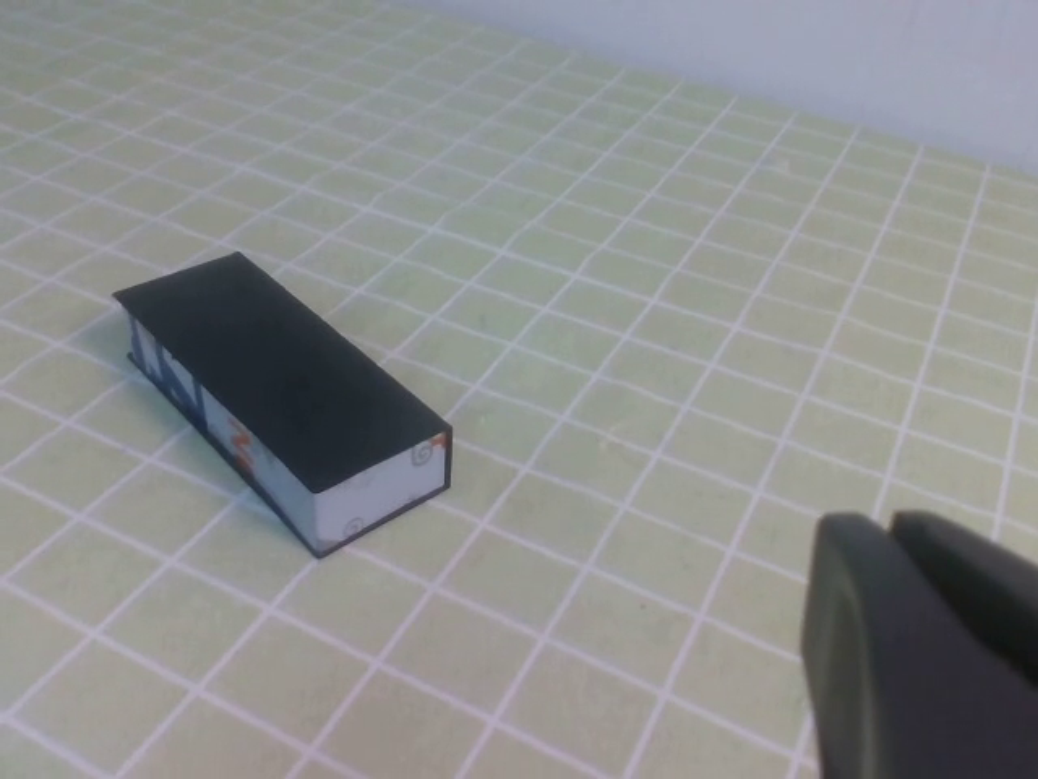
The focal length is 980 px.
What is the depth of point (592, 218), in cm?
62.3
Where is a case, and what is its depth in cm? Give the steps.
Position in the image: (286, 390)
Endpoints: (218, 450), (339, 336)
Size in the image = √((339 - 218)² + (450 - 336)²) = 166 px
Actual size ≈ 7.2 cm
Distance = focal length × actual size / size in the image = 980 × 7.2 / 166 = 42.5 cm
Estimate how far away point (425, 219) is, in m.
0.612
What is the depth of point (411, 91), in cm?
76.5
